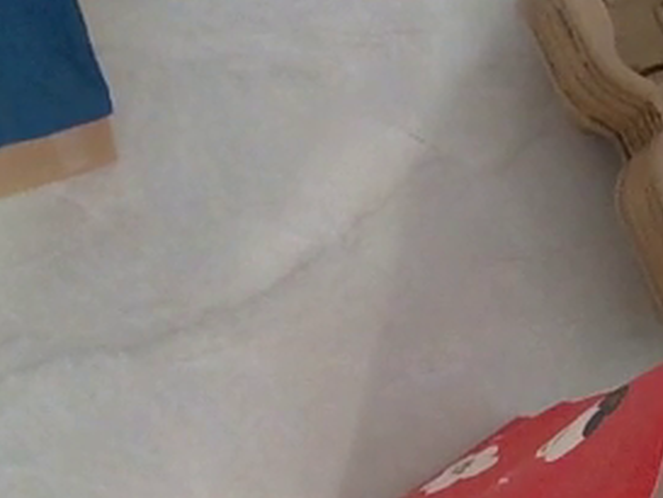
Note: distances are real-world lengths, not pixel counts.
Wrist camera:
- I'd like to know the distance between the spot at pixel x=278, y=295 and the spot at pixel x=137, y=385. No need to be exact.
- 3 inches
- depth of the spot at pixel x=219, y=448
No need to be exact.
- 16 inches
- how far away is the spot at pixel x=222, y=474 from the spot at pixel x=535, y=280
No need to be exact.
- 7 inches
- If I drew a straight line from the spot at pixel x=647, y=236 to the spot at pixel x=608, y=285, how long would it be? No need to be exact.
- 2 inches
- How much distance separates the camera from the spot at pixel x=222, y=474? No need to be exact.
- 16 inches
